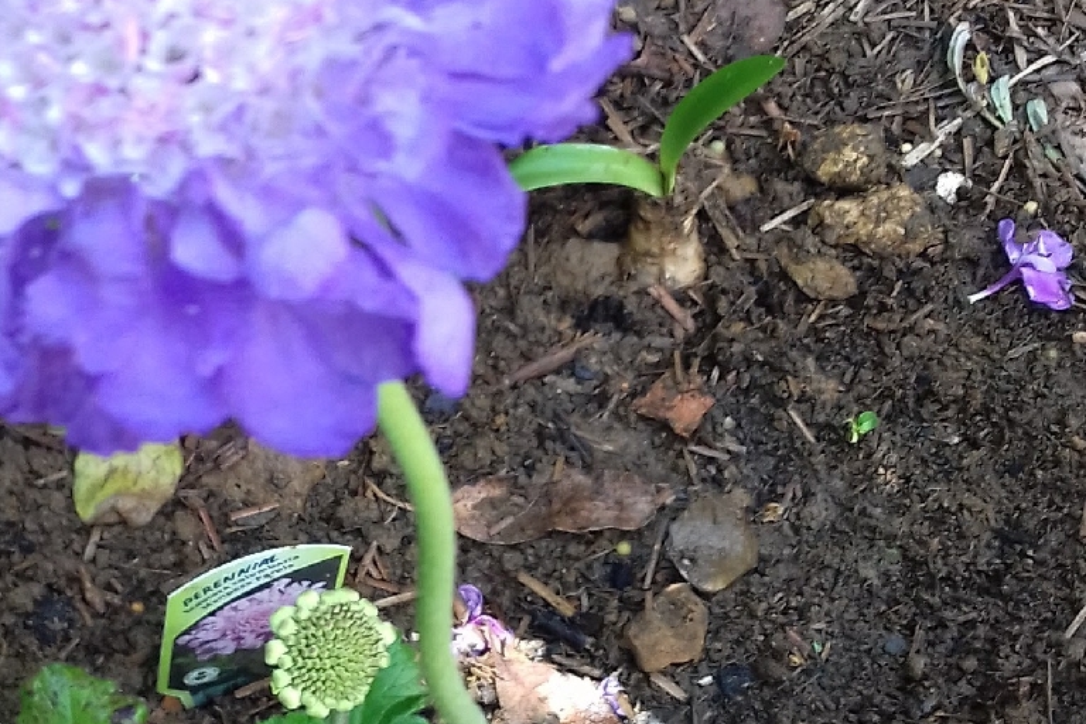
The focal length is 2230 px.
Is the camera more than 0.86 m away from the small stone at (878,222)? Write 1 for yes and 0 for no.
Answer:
0
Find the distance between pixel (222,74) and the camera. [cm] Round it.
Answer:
In camera coordinates, pixel (222,74) has a depth of 31 cm.
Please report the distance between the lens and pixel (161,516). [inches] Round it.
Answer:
Looking through the camera, pixel (161,516) is about 21 in away.
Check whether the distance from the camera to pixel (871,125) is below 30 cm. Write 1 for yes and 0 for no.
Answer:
0
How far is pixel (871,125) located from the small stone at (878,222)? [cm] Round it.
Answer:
Straight-line distance, pixel (871,125) to the small stone at (878,222): 3 cm.
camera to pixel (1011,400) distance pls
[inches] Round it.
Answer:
The range from the camera to pixel (1011,400) is 21 in.
